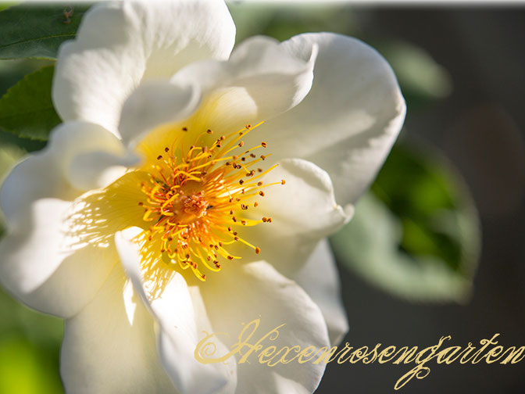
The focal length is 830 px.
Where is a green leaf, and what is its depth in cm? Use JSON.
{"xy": [414, 231], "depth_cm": 19.8}
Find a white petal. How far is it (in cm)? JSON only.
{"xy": [341, 112], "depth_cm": 14.5}
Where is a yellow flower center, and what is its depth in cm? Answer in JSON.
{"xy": [200, 201], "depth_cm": 14.9}
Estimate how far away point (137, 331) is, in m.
0.141
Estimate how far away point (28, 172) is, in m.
0.127
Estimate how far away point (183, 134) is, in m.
0.145
